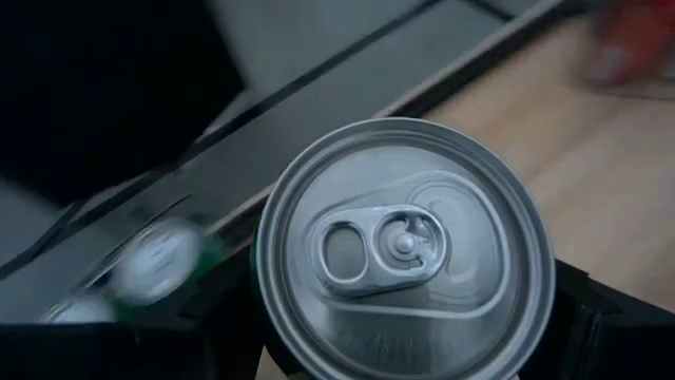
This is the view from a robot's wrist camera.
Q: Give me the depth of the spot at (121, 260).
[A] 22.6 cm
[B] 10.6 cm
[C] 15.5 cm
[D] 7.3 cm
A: [A]
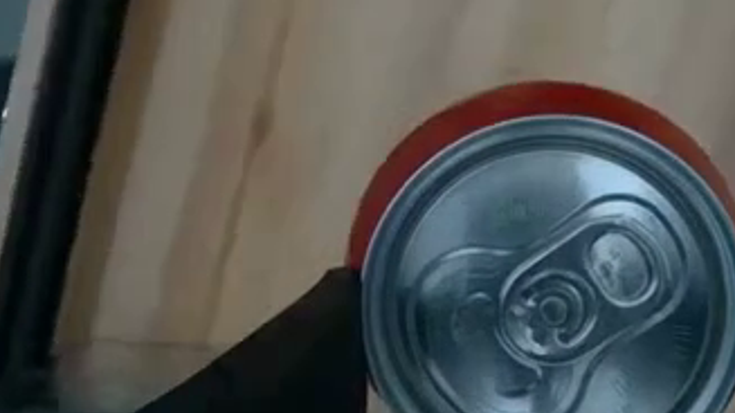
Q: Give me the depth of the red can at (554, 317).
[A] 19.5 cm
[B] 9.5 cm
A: [B]
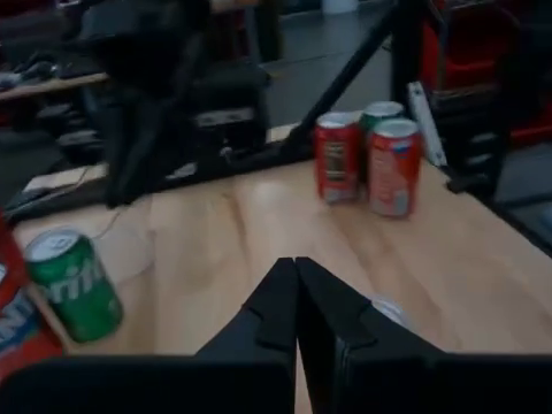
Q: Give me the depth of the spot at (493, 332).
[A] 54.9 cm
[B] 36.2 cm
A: [B]
